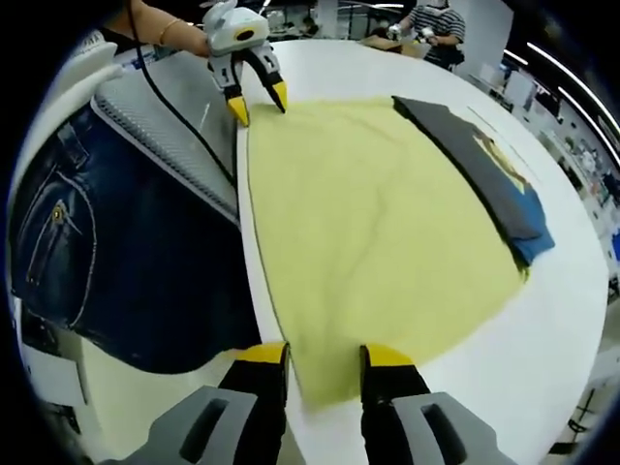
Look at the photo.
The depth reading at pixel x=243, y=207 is 170 millimeters.
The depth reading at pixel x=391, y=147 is 209 millimeters.
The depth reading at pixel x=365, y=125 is 230 millimeters.
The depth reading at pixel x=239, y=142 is 214 millimeters.
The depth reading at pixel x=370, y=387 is 67 millimeters.
